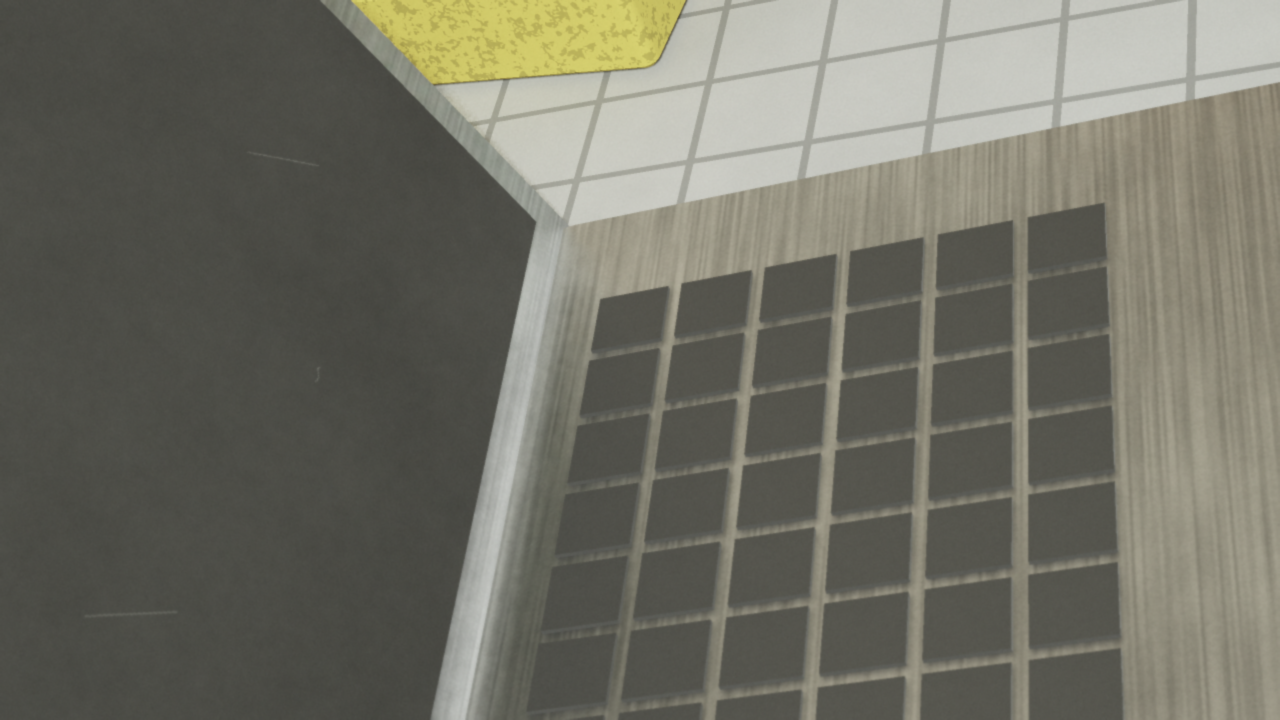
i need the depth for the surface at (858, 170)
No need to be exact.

The depth is 0.52 metres.

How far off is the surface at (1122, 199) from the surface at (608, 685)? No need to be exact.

0.15 metres

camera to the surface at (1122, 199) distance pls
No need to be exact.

0.48 metres from the camera.

